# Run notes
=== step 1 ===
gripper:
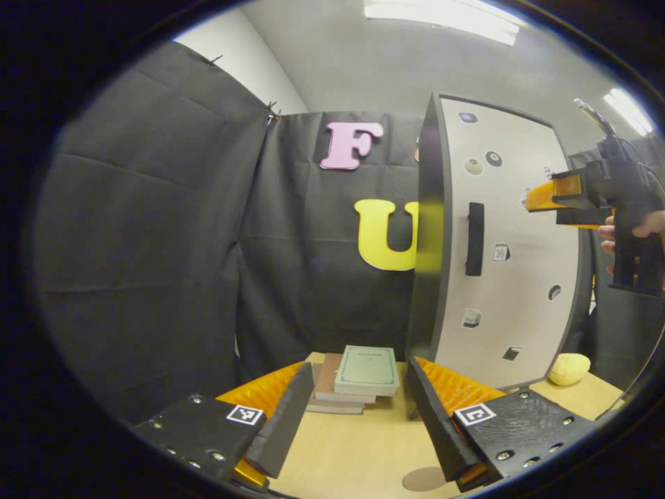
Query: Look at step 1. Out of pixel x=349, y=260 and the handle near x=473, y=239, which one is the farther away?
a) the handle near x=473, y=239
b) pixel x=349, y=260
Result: b)
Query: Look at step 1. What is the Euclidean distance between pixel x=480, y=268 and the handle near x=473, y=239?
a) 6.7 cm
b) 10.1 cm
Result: a)
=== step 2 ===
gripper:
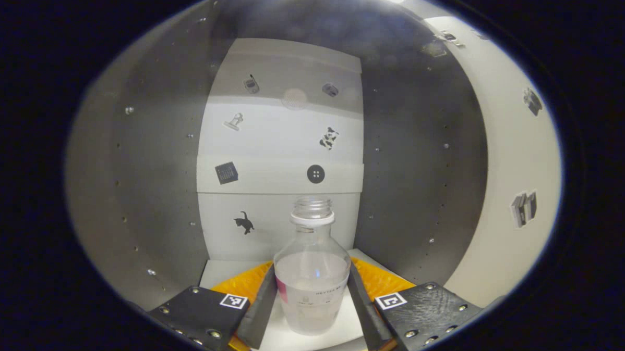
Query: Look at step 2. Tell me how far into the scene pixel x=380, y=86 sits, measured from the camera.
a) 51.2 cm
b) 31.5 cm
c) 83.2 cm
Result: b)
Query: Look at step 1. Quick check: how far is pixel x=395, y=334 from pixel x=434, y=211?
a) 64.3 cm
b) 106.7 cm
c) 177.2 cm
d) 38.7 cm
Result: a)
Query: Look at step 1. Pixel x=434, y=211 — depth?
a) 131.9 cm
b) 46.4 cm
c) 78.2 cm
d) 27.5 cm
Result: b)
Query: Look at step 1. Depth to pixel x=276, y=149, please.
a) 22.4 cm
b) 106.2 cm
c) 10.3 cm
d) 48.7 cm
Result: b)
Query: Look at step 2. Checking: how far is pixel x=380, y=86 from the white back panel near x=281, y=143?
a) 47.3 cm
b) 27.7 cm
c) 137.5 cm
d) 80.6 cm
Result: b)
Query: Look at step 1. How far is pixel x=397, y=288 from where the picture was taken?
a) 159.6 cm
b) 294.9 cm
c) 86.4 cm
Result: c)
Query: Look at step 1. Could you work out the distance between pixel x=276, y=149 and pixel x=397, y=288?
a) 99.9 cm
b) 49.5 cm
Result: a)
